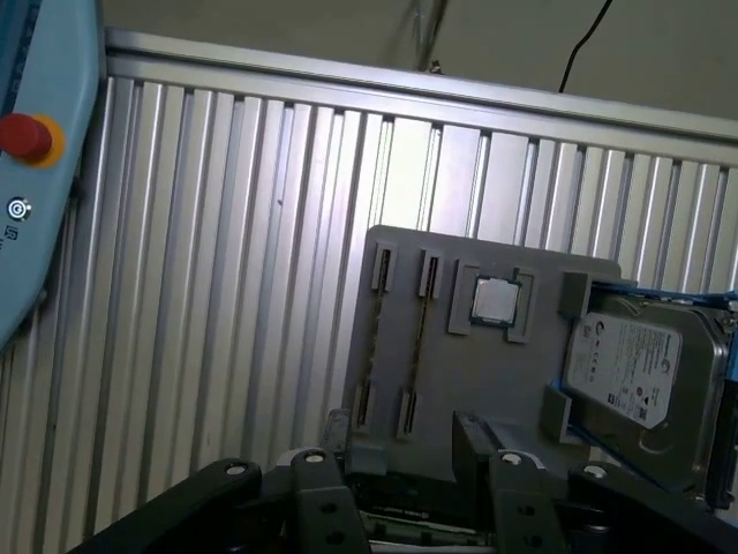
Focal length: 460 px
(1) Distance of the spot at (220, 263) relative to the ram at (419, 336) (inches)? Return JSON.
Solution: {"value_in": 6.6}
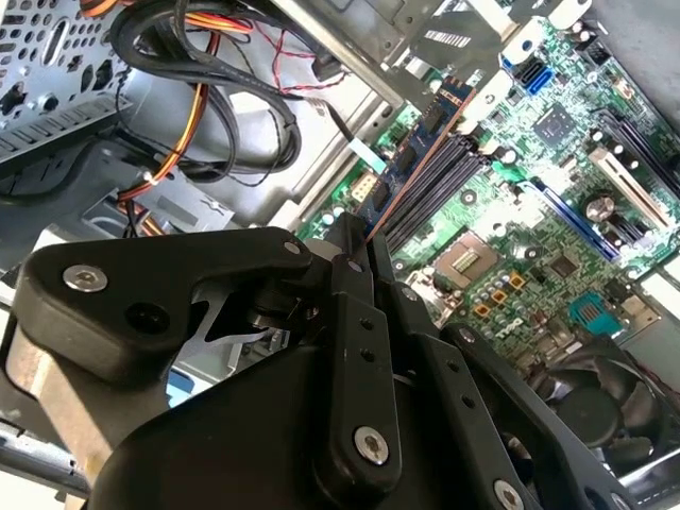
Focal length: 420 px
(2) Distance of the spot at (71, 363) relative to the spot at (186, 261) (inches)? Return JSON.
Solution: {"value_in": 1.1}
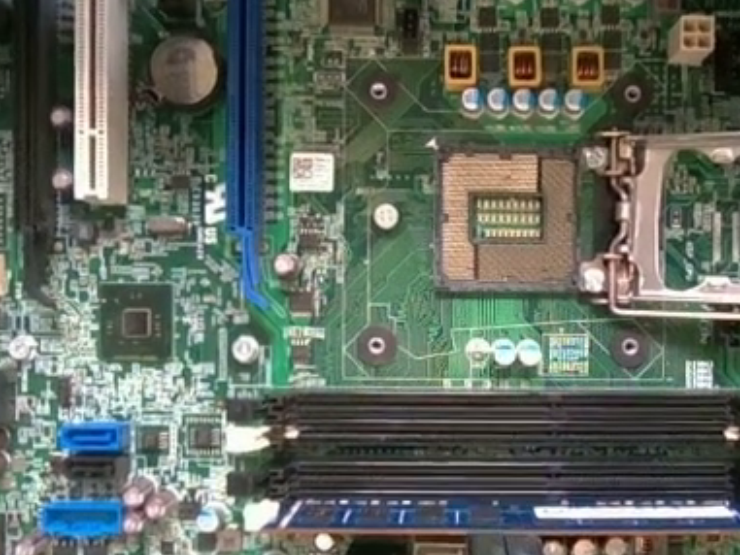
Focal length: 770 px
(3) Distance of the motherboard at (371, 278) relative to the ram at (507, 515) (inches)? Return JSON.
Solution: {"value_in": 3.1}
